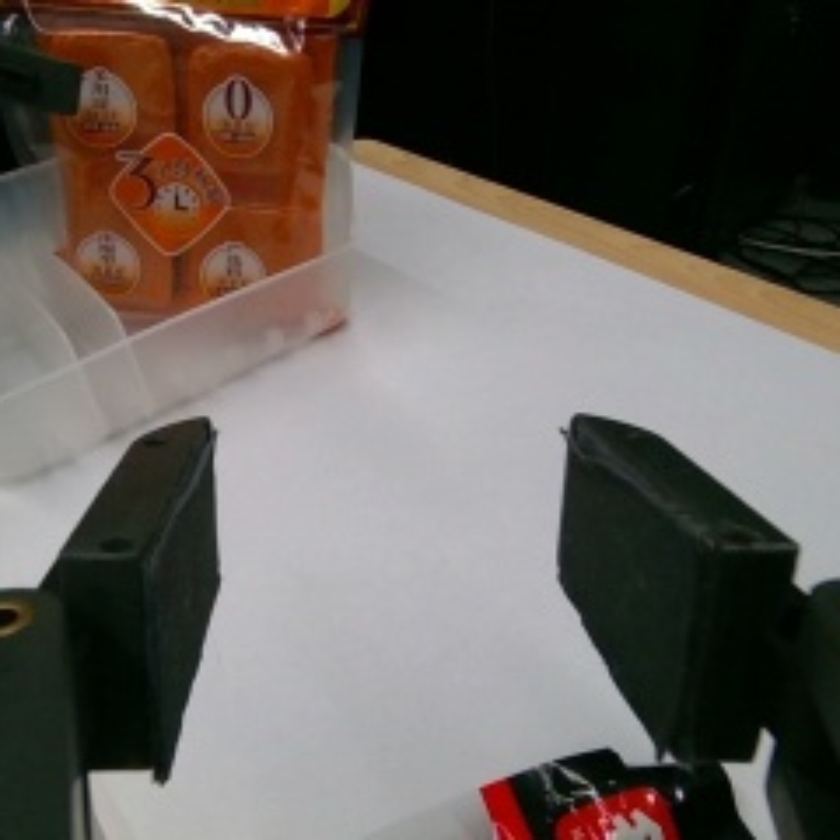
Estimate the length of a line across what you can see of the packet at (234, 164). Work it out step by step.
Actual size ≈ 14.7 cm
Opposite edges: (61, 164), (344, 164)
Size in pixels = 344 - 61 = 283 px
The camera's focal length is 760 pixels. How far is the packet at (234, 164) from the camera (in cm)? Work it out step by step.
Depth = focal length · actual size / size in pixels = 760 · 14.7 / 283 = 39.5 cm
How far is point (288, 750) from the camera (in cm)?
24.0
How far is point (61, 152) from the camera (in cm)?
39.5
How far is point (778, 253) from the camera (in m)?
1.743
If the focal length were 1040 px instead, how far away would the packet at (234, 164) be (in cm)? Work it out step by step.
Depth = focal length · actual size / size in pixels = 1040 · 14.7 / 283 = 54.0 cm
